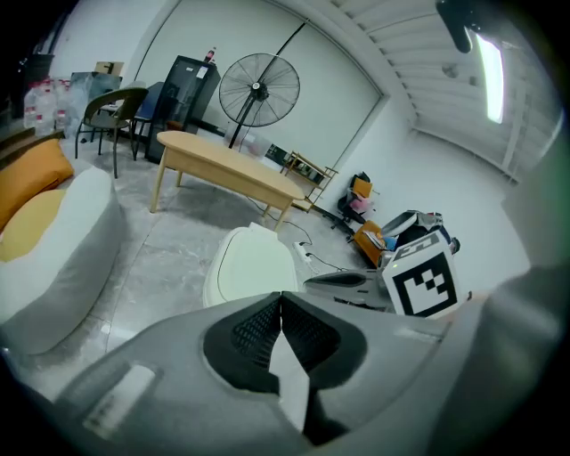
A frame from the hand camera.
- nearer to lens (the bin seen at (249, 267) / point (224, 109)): The bin seen at (249, 267)
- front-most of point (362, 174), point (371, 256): Point (371, 256)
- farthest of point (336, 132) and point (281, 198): Point (336, 132)
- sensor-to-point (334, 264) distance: 53.8 inches
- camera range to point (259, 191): 29.5 inches
